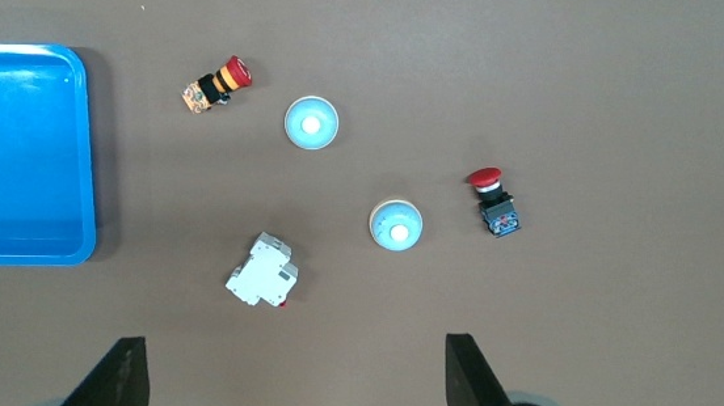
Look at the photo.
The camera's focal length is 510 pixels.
up/down in my cam frame to face the bells near (311,125)
In the camera picture, the jaws need to travel toward the bells near (311,125) by going up.
In gripper-forward terms, how far away is the bells near (311,125) from the tips?
The forward offset of the bells near (311,125) from the gripper's fingertips along the gripper's pointing direction is 420 millimetres.
